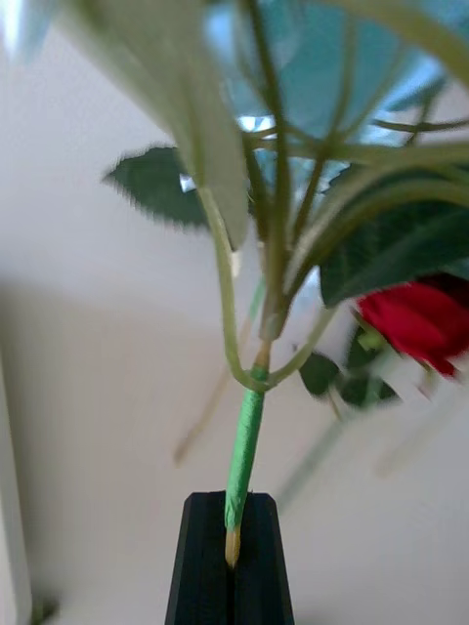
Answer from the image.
Camera-to-spot at (381,127) range? (in inches)
The spot at (381,127) appears at a camera distance of 8.4 in.
Would you say the spot at (80,123) or the spot at (237,104) is farther from the camera?
Comparing how far the spot at (80,123) and the spot at (237,104) are from the camera, the farther is the spot at (80,123).
Estimate the camera's range to the spot at (206,241). (in inches)
The spot at (206,241) has a depth from the camera of 11.7 in.
Check: the spot at (362,452) nearer than 10 in to camera?
No
